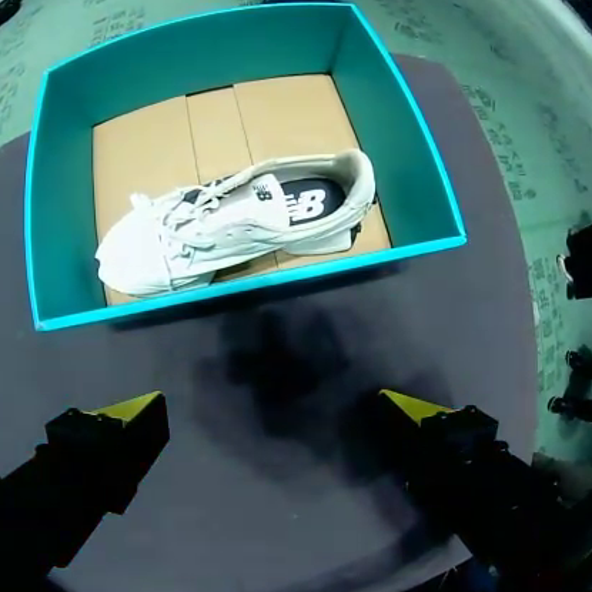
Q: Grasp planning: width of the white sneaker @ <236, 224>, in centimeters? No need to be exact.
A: Roughly 8 centimeters.
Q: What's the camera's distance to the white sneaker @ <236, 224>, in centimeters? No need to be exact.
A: Roughly 23 centimeters.
